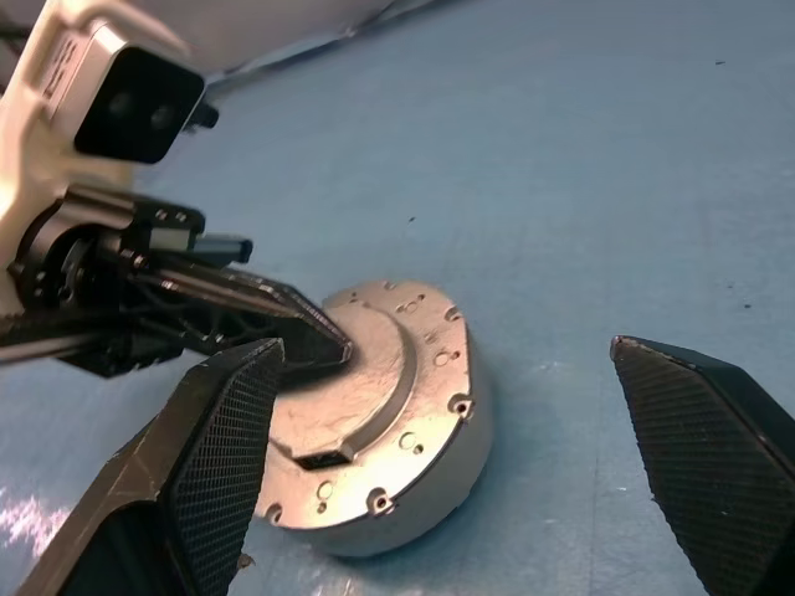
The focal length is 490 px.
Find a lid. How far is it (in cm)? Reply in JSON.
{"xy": [429, 325], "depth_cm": 16.7}
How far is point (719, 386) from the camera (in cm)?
7.1
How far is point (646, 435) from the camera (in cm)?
8.8
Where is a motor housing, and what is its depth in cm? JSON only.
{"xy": [416, 503], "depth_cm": 13.8}
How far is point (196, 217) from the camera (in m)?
0.17
